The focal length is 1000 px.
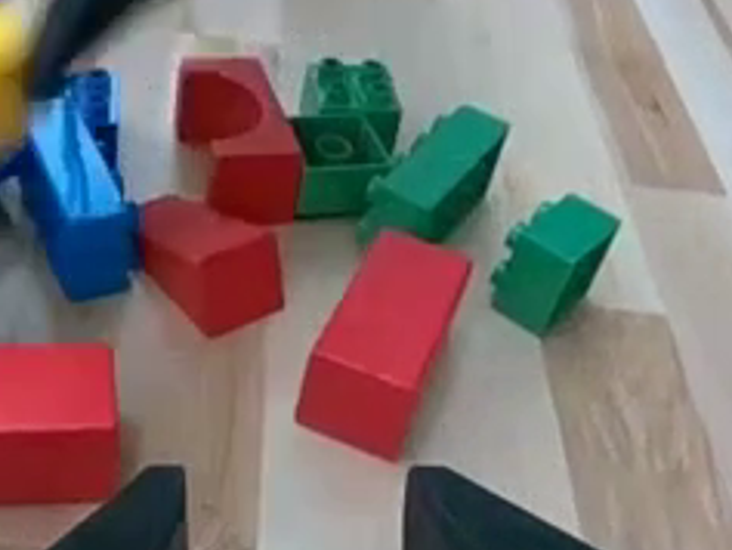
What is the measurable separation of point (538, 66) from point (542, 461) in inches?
9.05

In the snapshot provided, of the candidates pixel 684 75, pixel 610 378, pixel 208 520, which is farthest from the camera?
pixel 684 75

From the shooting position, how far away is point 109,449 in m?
0.237

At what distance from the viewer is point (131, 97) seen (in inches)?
15.38

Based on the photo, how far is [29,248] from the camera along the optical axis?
1.030 feet

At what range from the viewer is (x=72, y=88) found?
1.075 ft

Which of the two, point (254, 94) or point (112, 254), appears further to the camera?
point (254, 94)

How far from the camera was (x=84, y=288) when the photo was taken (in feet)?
0.981

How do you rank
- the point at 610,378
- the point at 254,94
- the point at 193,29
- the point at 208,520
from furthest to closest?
the point at 193,29, the point at 254,94, the point at 610,378, the point at 208,520

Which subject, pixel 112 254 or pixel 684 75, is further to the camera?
pixel 684 75

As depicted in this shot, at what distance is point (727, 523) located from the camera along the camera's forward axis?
0.948 ft

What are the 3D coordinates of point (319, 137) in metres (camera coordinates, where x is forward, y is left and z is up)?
(0.353, 0.018, 0.047)

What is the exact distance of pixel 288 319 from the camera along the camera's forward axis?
31.4 cm

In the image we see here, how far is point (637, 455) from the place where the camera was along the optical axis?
301 mm

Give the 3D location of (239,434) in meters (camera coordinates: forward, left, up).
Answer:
(0.275, 0.036, -0.044)

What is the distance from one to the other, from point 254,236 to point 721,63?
291 millimetres

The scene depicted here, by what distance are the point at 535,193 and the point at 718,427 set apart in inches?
4.52

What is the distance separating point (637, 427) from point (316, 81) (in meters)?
0.170

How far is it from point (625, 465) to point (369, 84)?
0.167 metres

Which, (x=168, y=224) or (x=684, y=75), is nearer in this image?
(x=168, y=224)

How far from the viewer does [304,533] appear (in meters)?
0.255

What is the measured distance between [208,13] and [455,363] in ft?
0.723

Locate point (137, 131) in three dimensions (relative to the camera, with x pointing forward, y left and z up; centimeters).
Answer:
(37.4, 8.7, 5.4)
